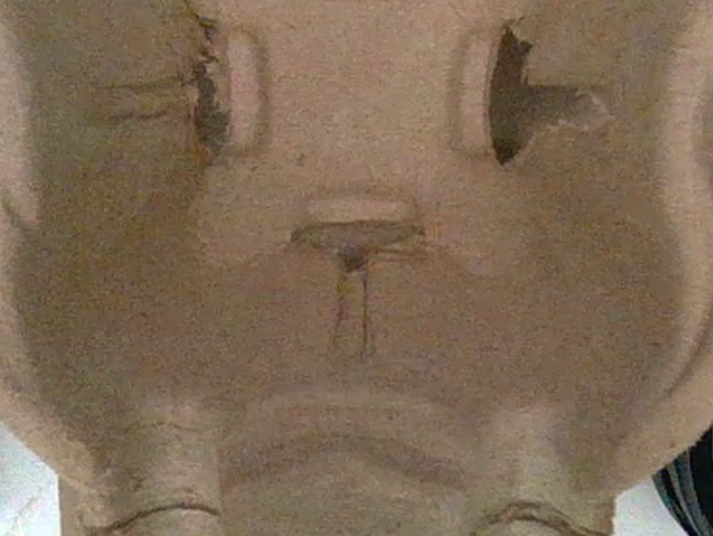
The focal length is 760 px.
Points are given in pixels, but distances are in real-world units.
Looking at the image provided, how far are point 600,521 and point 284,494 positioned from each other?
0.039 meters

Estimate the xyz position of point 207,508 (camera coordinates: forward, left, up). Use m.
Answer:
(0.094, 0.019, -0.030)

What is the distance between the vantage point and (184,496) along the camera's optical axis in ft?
0.310

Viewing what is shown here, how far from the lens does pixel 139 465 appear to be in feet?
0.310

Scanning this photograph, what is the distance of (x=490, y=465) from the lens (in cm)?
9.3

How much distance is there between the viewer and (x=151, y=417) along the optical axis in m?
0.095

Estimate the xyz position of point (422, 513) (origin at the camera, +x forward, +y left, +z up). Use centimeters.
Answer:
(9.3, -0.8, -3.1)

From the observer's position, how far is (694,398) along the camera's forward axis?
8.3 centimetres

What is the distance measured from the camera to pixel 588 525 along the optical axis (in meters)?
0.091

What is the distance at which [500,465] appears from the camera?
9.3 centimetres

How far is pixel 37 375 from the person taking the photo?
8.9cm

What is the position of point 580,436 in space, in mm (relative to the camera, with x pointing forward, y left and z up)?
(91, -28, -21)

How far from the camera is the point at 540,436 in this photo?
0.303ft
